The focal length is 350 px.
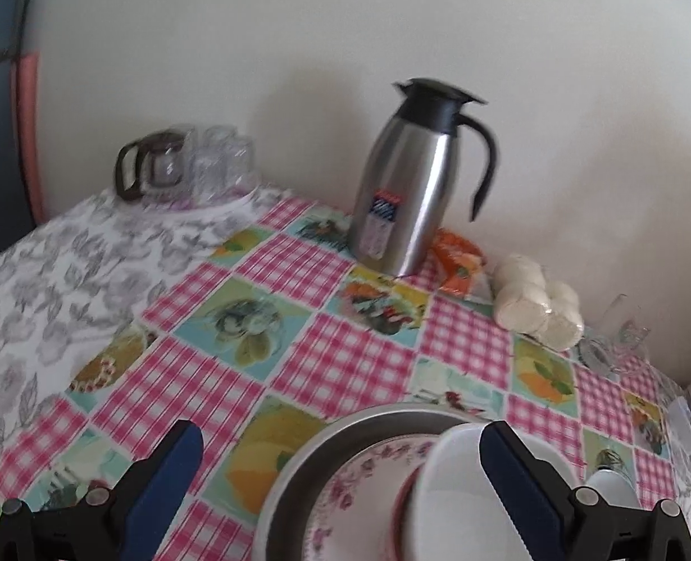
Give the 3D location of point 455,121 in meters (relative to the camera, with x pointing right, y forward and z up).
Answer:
(0.136, 0.384, 0.203)

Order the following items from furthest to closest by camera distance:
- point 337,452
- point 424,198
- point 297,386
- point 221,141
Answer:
point 221,141 → point 424,198 → point 297,386 → point 337,452

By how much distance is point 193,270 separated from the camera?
16.08 inches

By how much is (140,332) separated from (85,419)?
0.376 ft

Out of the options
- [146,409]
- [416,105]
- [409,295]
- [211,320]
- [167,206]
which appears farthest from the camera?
[167,206]

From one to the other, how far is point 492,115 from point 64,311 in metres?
0.656

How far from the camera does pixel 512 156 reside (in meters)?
0.494

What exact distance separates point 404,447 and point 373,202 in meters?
0.314

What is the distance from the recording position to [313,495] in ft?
0.595

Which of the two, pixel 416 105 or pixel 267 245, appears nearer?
pixel 416 105

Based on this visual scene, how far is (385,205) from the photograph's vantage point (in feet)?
1.438

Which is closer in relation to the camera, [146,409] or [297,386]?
[146,409]

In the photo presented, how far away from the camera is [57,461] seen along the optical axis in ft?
0.590

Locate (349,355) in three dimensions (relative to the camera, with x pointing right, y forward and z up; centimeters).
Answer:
(0.4, 35.7, -7.9)

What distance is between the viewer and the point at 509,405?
0.345 meters

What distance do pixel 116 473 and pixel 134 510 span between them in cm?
21.9

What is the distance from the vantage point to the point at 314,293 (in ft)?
1.377

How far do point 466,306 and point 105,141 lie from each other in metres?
1.018

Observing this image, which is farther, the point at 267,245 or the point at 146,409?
the point at 267,245

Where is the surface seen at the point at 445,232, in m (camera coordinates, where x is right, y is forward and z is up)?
(0.159, 0.535, 0.079)

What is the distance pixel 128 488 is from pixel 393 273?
44.9cm

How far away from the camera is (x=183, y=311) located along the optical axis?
1.153 feet

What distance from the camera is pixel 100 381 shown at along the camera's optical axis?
0.843ft
